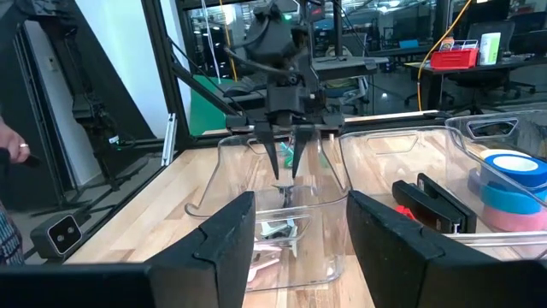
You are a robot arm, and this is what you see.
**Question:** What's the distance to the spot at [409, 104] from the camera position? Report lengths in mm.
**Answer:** I'd estimate 3491 mm.

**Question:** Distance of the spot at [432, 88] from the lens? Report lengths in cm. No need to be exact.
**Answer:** 312 cm.

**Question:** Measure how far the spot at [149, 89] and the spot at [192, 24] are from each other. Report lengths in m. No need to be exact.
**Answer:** I'd say 0.96 m.

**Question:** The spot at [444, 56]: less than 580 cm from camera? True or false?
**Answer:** True

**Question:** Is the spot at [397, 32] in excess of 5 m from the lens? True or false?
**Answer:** False

